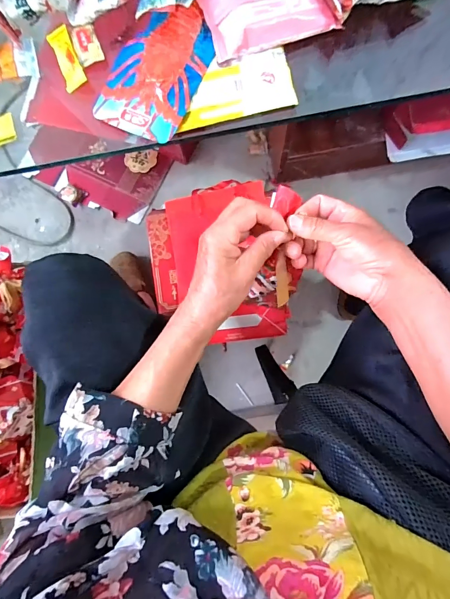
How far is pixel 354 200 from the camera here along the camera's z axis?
2.854 ft

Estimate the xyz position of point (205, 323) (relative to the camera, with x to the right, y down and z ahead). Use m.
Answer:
(-0.018, 0.022, 0.302)

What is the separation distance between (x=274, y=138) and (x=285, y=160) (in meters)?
0.16

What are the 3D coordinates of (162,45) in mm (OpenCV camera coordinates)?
(-67, -274, 350)

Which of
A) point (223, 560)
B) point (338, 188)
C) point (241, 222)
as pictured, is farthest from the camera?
point (338, 188)

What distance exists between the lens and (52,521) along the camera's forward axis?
0.24 meters

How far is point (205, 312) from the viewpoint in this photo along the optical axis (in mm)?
299

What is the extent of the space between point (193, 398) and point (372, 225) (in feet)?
0.95

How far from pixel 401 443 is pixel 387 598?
143mm

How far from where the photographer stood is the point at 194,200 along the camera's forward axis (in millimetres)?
607

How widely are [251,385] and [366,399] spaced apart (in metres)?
0.45

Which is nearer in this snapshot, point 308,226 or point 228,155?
point 308,226

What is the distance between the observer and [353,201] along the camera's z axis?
86.8 centimetres

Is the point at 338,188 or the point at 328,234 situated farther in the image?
the point at 338,188

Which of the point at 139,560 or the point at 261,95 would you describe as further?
the point at 261,95

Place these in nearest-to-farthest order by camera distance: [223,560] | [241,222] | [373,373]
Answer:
[223,560]
[241,222]
[373,373]

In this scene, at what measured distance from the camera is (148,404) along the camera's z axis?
28.7 cm

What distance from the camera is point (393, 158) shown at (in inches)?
27.71

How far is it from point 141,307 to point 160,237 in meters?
0.29

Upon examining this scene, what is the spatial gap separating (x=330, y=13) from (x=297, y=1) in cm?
3.7

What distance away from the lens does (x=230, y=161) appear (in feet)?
2.85

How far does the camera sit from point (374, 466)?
1.046 ft

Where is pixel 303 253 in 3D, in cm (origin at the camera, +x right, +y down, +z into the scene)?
(8.5, -5.0, 35.1)
